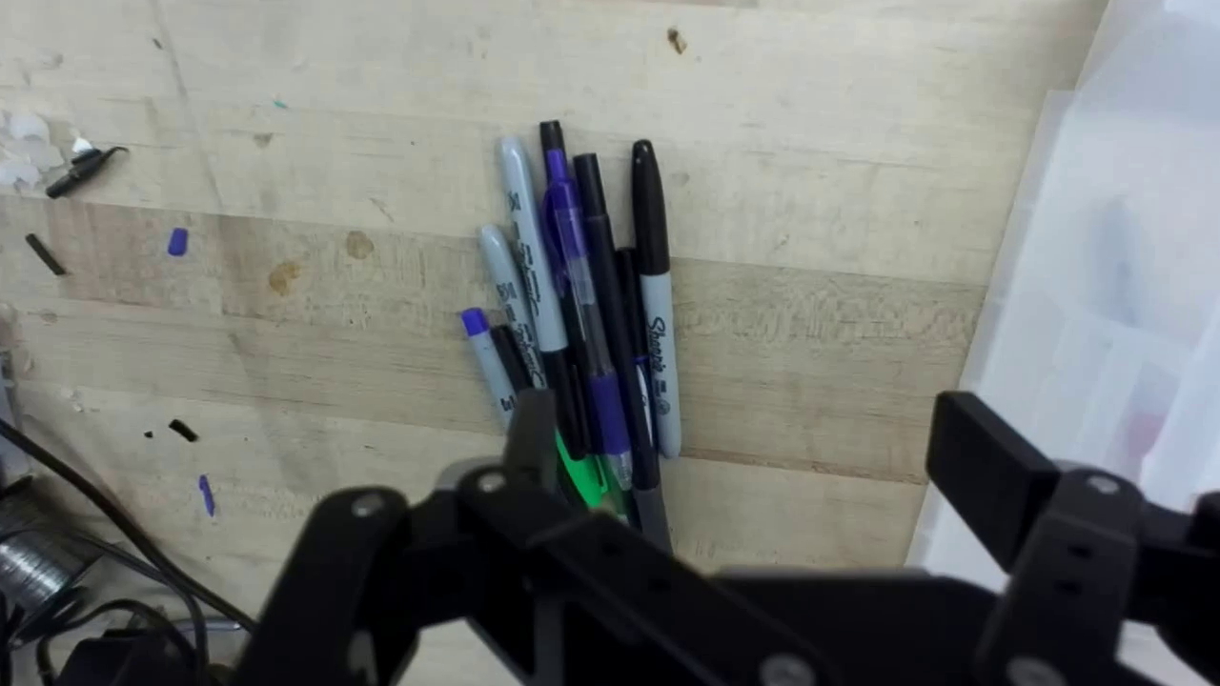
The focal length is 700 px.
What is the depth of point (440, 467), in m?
0.336
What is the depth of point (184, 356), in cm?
32.9
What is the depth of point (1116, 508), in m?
0.109
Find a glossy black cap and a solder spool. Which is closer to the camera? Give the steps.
Glossy black cap: pixel (645, 172), depth ≈ 26.1 cm
Solder spool: pixel (44, 560), depth ≈ 34.4 cm
Comparison: 26.1 < 34.4
Closer to the camera: glossy black cap
